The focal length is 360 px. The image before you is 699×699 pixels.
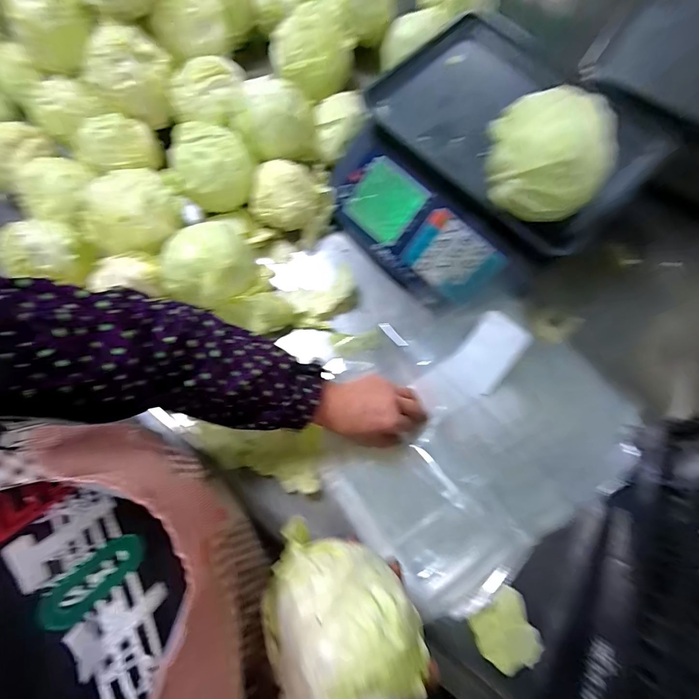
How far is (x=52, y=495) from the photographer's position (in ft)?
0.631

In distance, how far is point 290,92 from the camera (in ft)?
1.646

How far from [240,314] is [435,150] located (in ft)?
1.093

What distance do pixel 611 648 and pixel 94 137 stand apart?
88.9 centimetres

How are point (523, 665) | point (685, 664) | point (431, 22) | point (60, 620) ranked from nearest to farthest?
point (60, 620) < point (685, 664) < point (523, 665) < point (431, 22)

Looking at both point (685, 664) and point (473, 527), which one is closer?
point (685, 664)

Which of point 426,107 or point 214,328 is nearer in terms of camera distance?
point 214,328

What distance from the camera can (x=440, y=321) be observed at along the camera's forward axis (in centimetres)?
49.6

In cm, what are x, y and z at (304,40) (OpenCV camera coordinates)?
(-7.0, -48.5, 56.6)

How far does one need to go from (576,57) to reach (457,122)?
0.722ft

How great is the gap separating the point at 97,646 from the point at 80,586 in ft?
0.099

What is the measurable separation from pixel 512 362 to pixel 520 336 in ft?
0.116

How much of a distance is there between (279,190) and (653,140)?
19.34 inches

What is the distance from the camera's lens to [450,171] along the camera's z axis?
0.479m

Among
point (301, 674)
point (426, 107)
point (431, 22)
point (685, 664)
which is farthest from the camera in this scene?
point (431, 22)

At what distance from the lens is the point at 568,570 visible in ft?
1.533

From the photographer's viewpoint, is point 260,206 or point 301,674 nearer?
point 301,674

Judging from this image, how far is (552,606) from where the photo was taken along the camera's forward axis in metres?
0.462

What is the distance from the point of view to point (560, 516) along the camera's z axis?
0.427 m

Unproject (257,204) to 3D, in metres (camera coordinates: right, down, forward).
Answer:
(-0.132, -0.209, 0.519)

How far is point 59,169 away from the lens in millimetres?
513

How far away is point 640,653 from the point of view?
13.56 inches

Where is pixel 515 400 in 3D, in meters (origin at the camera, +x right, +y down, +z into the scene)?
(0.210, 0.065, 0.457)
